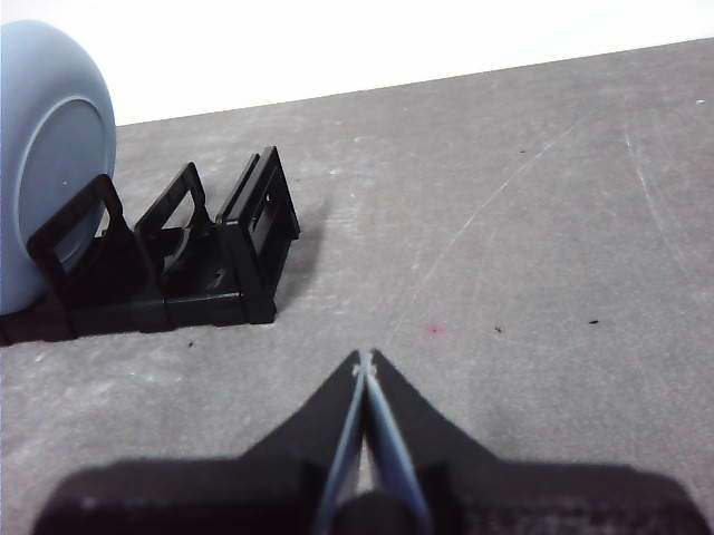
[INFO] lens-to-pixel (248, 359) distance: 12 inches
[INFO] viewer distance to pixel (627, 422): 9 inches
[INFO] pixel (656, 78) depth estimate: 23 inches
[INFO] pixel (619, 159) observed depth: 17 inches
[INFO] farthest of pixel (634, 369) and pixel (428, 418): pixel (634, 369)
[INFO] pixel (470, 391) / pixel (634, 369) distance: 3 inches
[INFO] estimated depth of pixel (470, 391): 10 inches
